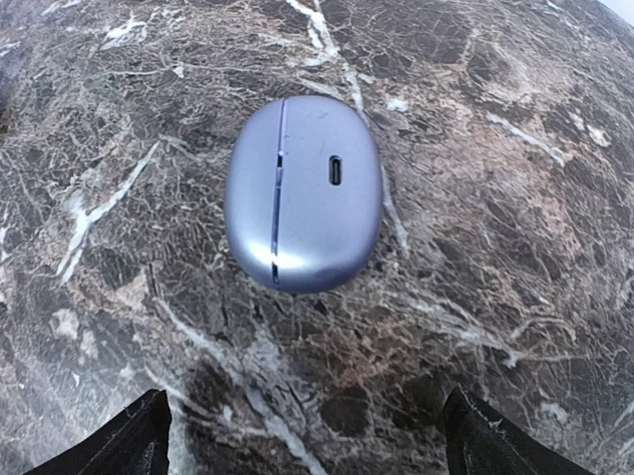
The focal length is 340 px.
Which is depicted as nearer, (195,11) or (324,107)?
(324,107)

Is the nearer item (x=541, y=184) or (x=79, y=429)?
(x=79, y=429)

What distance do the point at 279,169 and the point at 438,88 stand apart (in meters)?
0.088

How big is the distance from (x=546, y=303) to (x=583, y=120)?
0.324 ft

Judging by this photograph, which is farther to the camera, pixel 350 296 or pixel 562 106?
pixel 562 106

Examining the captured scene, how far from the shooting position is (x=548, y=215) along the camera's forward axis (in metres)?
0.117

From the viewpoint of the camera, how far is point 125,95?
137mm

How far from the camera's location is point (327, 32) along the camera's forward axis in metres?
0.144

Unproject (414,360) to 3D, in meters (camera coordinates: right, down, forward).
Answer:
(0.032, 0.040, 0.104)

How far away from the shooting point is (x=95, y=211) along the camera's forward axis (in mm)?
120

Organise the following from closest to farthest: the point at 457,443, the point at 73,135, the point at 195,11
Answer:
the point at 457,443
the point at 73,135
the point at 195,11

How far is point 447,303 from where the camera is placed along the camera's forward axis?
0.358 ft

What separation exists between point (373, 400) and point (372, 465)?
0.023 meters

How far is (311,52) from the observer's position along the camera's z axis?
140 millimetres

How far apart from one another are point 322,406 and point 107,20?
0.237 metres

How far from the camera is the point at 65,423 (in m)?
0.097

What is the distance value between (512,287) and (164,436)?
0.127m

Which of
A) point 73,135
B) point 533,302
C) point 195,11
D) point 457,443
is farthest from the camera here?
point 195,11

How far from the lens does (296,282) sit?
0.300 ft

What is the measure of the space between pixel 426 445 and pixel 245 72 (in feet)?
0.532

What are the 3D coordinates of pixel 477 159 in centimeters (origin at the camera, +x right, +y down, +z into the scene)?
(6.3, -3.1, 12.4)

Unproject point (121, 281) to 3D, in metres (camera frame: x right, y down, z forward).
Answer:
(-0.072, 0.016, 0.113)

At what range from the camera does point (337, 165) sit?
95mm
